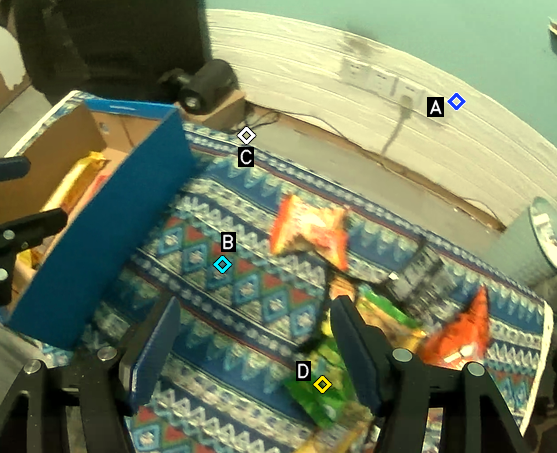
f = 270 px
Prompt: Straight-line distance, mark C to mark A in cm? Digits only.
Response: 71.9

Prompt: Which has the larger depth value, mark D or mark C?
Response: mark C

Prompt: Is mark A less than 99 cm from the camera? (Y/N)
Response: Y

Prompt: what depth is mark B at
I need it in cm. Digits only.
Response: 31.0

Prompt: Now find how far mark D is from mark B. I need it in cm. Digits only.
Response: 17.3

